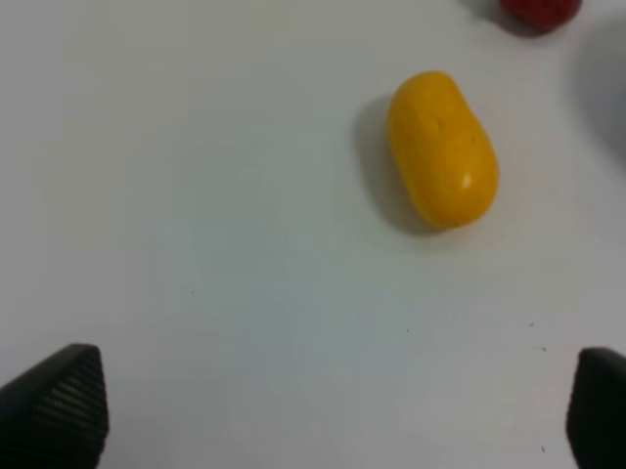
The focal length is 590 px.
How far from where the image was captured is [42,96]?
439mm

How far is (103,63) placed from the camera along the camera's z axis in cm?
45.5

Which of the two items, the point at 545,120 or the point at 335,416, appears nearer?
the point at 335,416

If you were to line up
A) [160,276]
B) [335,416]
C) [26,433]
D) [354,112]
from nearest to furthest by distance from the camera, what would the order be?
[26,433] → [335,416] → [160,276] → [354,112]

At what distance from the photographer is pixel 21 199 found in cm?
39.6

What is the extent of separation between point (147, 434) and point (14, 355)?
9.3 centimetres

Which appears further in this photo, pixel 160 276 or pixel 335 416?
pixel 160 276

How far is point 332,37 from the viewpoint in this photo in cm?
47.8

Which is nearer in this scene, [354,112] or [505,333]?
[505,333]

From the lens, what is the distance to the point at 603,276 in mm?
384

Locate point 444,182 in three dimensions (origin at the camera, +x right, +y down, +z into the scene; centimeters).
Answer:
(7.6, -3.4, 35.7)

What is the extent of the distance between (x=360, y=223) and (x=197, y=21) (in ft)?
0.732

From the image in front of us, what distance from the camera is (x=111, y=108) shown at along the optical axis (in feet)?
1.429

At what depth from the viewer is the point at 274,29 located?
1.572 ft

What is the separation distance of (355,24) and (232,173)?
0.173 meters

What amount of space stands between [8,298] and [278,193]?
17.8 cm

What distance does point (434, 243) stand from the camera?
392 mm

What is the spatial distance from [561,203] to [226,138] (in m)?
0.239

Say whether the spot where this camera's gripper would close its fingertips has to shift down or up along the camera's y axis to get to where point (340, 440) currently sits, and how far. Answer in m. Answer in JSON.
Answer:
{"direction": "down", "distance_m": 0.081}

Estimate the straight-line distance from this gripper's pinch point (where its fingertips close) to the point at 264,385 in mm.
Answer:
227

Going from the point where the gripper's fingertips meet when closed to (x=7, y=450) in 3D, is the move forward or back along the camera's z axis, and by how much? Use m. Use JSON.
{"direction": "back", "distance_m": 0.035}

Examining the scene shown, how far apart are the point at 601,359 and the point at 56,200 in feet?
1.202

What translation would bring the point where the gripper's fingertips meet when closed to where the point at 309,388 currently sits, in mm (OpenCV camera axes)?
(-8, 56, 217)

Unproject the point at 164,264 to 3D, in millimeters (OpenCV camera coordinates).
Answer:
(-97, 17, 376)

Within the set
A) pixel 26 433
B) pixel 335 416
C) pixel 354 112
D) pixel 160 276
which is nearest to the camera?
pixel 26 433

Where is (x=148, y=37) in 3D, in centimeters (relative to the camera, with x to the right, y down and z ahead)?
(-13.4, -15.8, 47.0)

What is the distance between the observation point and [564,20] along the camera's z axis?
18.65 inches
